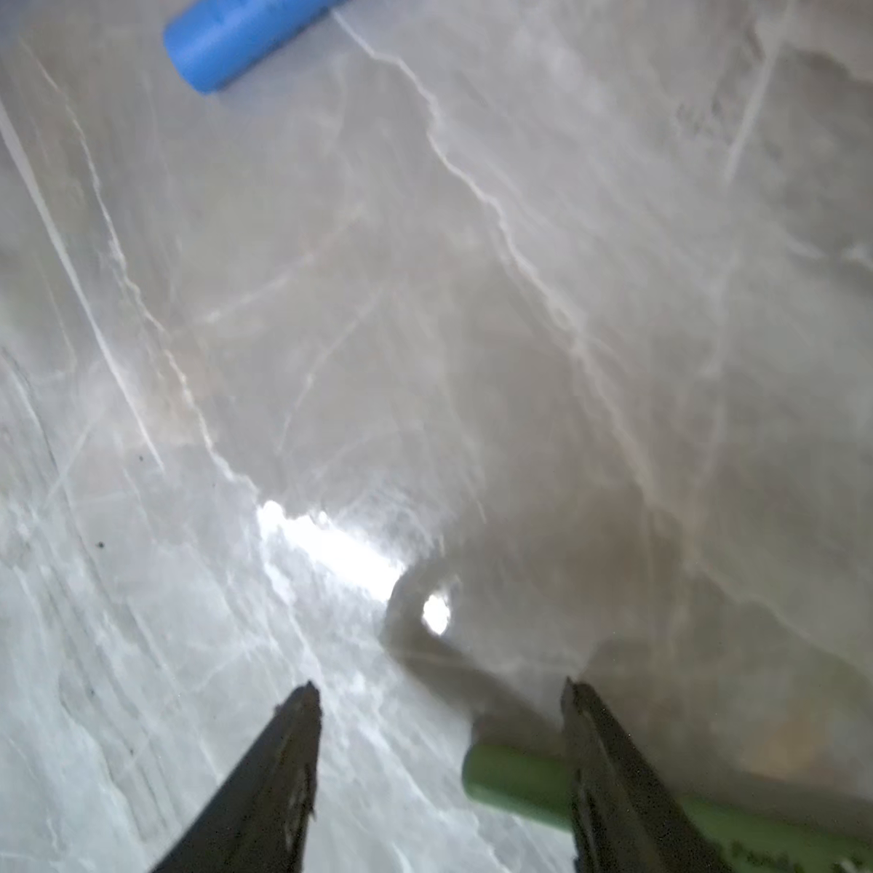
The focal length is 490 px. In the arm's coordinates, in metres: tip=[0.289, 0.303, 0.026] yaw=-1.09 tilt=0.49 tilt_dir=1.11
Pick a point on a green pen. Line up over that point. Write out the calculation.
Green pen: at (511, 779)
Spot straight below the gripper: (452, 672)
Offset right in the image ≈ 0.014 m
Offset up in the image ≈ -0.019 m
Image right, in the arm's axes = (cos(yaw), sin(yaw)) = (cos(-1.09), sin(-1.09)) = (0.462, -0.887)
Image up, in the arm's axes = (-sin(yaw), cos(yaw)) = (0.887, 0.462)
Move = offset right · image right + offset up · image up = 0.014 · (0.462, -0.887) + (-0.019) · (0.887, 0.462) = (-0.010, -0.021) m
Target = tip + move = (0.289, 0.303) + (-0.010, -0.021) = (0.279, 0.282) m
Distance to move = √((-0.010)² + (-0.021)²) = 0.023 m
Lined up already (within 0.02 m)? 0.023 ≥ 0.02, so no
